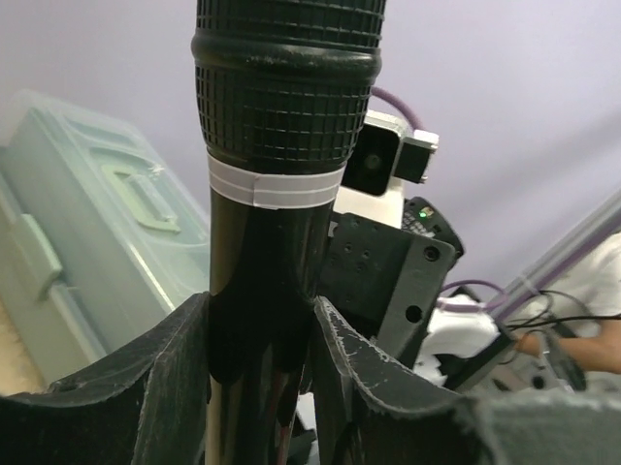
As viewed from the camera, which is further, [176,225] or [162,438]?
[176,225]

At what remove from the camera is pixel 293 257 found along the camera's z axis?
11.3cm

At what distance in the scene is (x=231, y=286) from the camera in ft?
0.383

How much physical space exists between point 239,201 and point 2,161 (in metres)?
0.558

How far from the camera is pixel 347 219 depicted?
9.10 inches

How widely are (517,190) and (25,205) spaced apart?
69.0cm

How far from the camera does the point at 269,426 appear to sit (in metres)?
0.137

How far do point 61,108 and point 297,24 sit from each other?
1.828 ft

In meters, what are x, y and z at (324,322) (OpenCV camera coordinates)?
(0.004, 0.024, 0.114)

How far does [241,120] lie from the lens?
95mm

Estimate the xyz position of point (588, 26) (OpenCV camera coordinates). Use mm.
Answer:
(374, -278, 588)

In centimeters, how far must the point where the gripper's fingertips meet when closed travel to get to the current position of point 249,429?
4.2

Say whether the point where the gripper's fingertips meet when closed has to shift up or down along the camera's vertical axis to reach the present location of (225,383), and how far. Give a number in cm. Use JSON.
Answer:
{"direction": "down", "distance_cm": 2.3}

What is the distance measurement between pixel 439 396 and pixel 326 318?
53 mm

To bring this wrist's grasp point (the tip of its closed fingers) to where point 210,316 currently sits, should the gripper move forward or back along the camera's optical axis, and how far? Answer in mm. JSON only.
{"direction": "back", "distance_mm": 22}

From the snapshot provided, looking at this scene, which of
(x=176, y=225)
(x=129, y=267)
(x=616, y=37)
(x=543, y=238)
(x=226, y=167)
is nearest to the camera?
(x=226, y=167)

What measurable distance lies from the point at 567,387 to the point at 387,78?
52.2 cm

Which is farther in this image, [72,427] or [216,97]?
[216,97]

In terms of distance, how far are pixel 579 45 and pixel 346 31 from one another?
0.657 m

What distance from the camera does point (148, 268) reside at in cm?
40.6

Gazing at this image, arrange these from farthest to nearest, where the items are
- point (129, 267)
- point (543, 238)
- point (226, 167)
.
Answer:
point (543, 238)
point (129, 267)
point (226, 167)

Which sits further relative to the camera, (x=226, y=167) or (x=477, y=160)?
(x=477, y=160)

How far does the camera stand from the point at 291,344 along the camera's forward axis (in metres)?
0.126

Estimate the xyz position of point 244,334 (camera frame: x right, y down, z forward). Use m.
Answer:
(-0.020, 0.030, 0.122)

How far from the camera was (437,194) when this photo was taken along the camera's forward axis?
2.229 feet

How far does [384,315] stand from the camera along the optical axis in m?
0.216

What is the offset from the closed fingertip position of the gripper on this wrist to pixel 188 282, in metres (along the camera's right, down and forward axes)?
(-0.109, 0.027, 0.279)
